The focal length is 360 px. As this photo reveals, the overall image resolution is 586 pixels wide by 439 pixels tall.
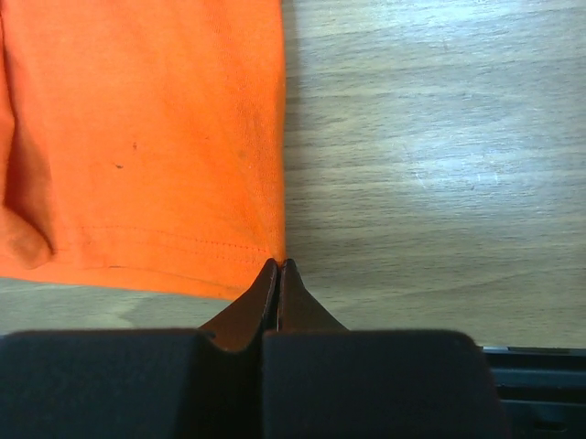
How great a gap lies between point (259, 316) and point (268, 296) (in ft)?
0.051

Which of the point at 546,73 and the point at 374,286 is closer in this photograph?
the point at 546,73

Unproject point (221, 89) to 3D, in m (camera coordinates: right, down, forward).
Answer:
(-0.030, -0.054, 0.145)

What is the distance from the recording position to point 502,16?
0.125 meters

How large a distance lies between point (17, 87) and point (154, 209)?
7.9 centimetres

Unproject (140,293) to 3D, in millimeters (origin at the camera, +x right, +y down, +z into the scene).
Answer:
(-83, 38, 192)

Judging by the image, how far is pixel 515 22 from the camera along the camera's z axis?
0.412 ft

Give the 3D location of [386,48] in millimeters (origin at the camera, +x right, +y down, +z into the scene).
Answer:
(34, -65, 134)

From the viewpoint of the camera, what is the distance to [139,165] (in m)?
0.163

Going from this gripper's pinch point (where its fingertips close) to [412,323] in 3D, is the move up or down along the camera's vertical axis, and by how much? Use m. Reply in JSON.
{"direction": "down", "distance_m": 0.030}

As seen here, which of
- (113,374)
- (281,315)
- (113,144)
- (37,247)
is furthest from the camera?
(37,247)

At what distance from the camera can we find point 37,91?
15.6cm

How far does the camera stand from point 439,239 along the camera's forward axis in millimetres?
158

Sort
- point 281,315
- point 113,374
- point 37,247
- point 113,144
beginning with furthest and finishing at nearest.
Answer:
1. point 37,247
2. point 113,144
3. point 281,315
4. point 113,374

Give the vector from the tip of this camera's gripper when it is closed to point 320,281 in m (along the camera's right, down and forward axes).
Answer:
(0.018, 0.009, 0.025)

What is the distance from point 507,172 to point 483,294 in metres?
0.057

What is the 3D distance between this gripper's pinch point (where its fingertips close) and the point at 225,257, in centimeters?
3.7

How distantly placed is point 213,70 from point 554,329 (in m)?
0.191

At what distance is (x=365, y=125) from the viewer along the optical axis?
145 mm

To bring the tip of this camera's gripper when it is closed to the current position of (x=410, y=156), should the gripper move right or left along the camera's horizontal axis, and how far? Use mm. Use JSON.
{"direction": "right", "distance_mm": 53}

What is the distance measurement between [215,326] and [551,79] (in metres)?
0.144

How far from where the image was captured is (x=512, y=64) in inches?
5.13

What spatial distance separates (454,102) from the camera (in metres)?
0.137

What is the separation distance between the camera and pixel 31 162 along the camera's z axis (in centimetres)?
17.2

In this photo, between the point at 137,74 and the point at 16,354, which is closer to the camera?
the point at 16,354

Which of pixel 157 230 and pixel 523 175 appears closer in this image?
pixel 523 175

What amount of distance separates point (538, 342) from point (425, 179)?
0.099 metres
